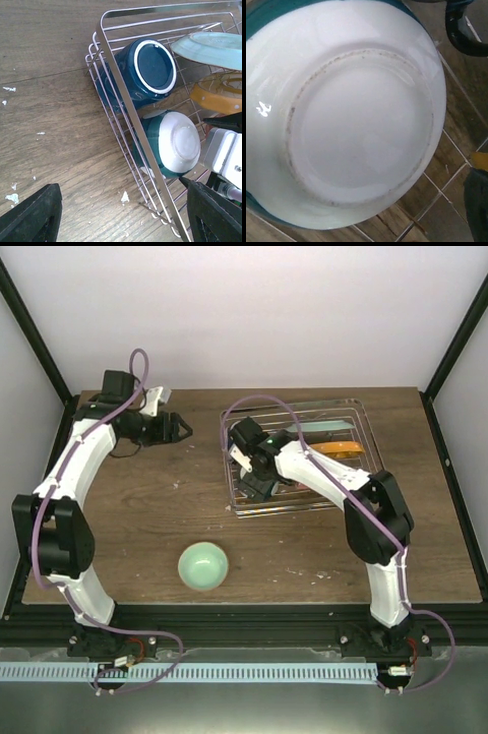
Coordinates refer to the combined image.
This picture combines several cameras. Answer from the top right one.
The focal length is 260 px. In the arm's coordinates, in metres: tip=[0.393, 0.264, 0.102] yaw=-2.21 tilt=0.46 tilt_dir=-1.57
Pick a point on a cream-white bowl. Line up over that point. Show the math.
Cream-white bowl: at (327, 111)
Where the gripper would land: (343, 184)
Offset right in the image ≈ -0.008 m
Offset up in the image ≈ 0.030 m
Image right, in the arm's axes = (cos(yaw), sin(yaw)) = (cos(-2.21), sin(-2.21)) = (-0.597, -0.803)
Image up, in the arm's axes = (-sin(yaw), cos(yaw)) = (0.803, -0.597)
Move = offset right × image right + offset up × image up = -0.008 × (-0.597, -0.803) + 0.030 × (0.803, -0.597) = (0.029, -0.011) m
New position = tip + move = (0.393, 0.264) + (0.029, -0.011) = (0.422, 0.253) m
Distance to move = √(0.029² + (-0.011)²) = 0.031 m
Lined up before the move (within 0.02 m)? 0.031 ≥ 0.02, so no
